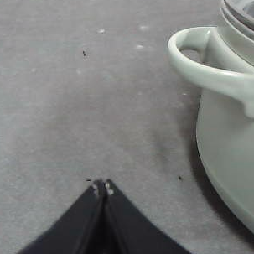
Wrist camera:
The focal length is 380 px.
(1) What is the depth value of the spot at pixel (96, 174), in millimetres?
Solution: approx. 310 millimetres
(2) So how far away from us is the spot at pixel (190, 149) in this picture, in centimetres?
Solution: approx. 33.6 centimetres
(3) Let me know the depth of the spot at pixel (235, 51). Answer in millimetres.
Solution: approx. 214 millimetres
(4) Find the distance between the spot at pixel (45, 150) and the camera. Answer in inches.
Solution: approx. 13.2 inches
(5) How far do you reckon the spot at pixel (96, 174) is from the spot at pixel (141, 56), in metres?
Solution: approx. 0.229 metres
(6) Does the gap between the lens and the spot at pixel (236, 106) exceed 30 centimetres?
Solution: no
